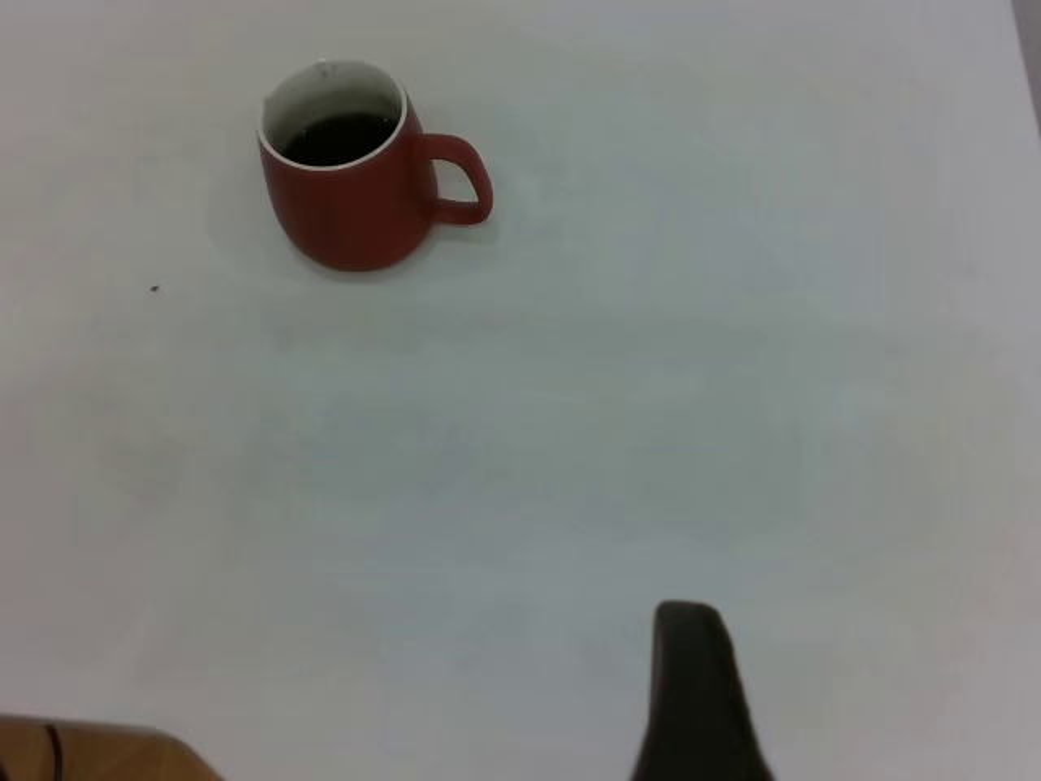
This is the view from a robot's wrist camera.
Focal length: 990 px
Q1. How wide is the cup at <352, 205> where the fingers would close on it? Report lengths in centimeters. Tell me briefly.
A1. About 9.4 cm.

